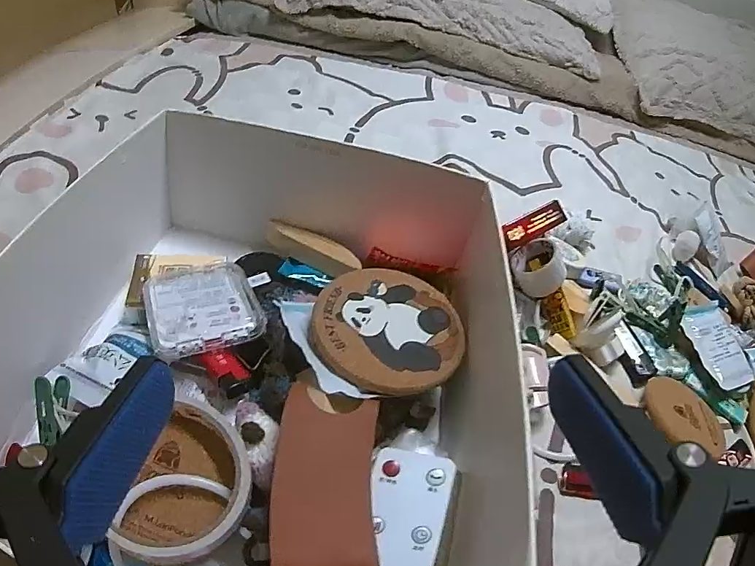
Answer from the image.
The brown leather case at column 323, row 548 and the panda coaster at column 384, row 328 sit about 14.2 cm from each other.
Side to side, the width of the panda coaster at column 384, row 328 is about 9.6 cm.
The segment joining the white box at column 193, row 183 and the white remote at column 412, row 486 has a length of 28.7 cm.
Between the brown leather case at column 323, row 548 and the white box at column 193, row 183, the greater distance from the camera belongs to the white box.
